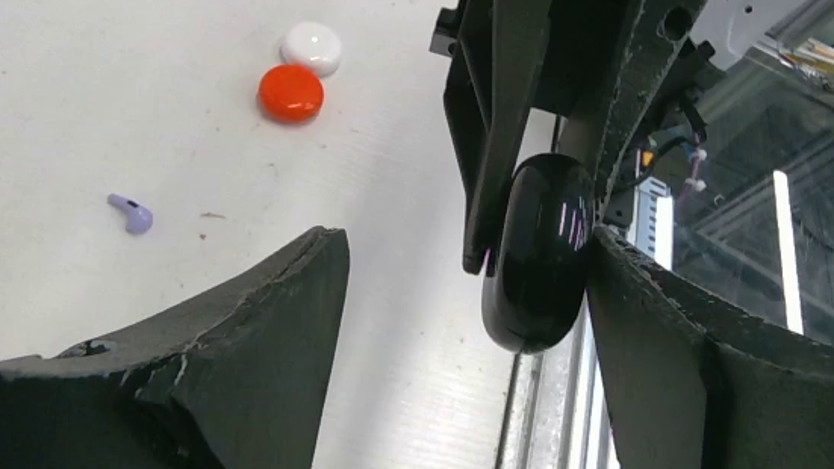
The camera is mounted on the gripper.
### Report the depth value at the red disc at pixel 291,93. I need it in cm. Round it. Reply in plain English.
Measured from the camera, the red disc at pixel 291,93 is 45cm away.

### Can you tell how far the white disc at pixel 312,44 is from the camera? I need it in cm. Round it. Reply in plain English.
The estimated depth of the white disc at pixel 312,44 from the camera is 48cm.

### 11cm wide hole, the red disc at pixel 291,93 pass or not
Yes

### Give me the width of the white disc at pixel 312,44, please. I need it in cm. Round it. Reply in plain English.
To fit around the white disc at pixel 312,44, the fingers should spread 5cm.

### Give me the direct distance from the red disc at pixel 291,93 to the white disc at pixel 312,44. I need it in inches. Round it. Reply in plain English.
Taking depth into account, the red disc at pixel 291,93 and the white disc at pixel 312,44 are 2in apart.

